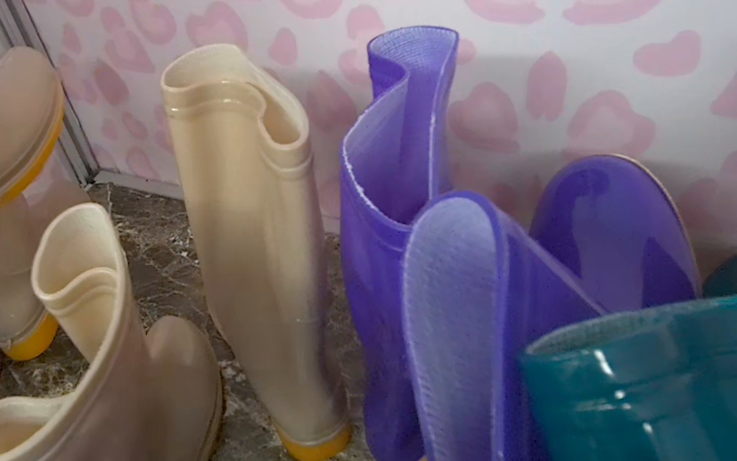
depth of the spot at (299, 427)
445 millimetres
Quick one: depth of the spot at (691, 26)?
450 millimetres
Let me know whether the spot at (591, 91) is farther from the camera than 300 millimetres. Return a boolean.
true
So how far away from us is the spot at (104, 120) in this picture?
742 millimetres
Depth reading at the spot at (282, 35)?
560 millimetres
Is the spot at (324, 66) less than 900 millimetres from the camera? Return a boolean.
true
